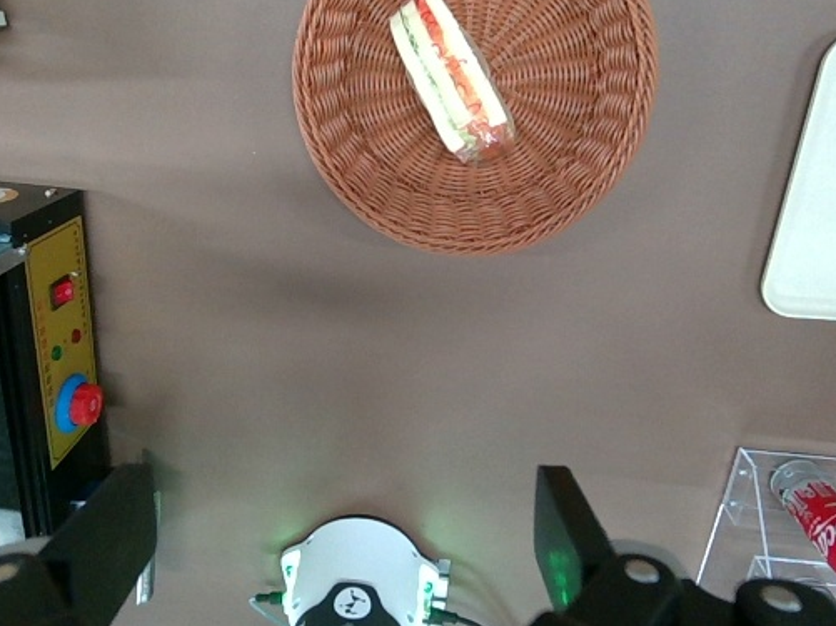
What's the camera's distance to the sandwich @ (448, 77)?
19.2 inches

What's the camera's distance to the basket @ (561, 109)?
22.4 inches

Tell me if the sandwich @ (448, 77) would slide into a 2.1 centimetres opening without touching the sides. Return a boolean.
False

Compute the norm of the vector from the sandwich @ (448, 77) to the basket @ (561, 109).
5.2 inches

